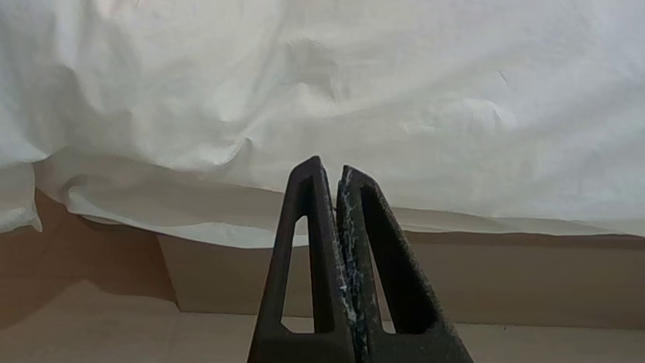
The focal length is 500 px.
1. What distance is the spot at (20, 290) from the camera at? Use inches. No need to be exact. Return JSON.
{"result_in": 35}
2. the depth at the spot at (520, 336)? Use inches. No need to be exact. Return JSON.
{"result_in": 33}
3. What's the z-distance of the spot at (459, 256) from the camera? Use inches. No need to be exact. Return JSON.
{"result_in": 29}
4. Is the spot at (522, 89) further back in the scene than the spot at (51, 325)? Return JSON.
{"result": false}
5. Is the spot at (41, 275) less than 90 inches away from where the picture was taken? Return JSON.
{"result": true}
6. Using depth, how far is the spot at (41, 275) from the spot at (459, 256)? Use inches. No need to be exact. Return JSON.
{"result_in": 30}
